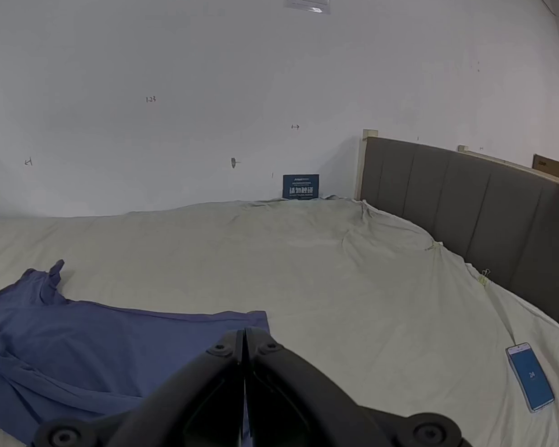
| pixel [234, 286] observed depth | 531mm |
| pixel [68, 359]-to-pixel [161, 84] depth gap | 580mm |
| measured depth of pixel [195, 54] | 850mm |
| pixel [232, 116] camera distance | 988mm |
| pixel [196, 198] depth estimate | 1065mm |
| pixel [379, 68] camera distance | 1073mm |
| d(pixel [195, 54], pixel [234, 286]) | 905mm |
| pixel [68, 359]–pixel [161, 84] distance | 982mm |
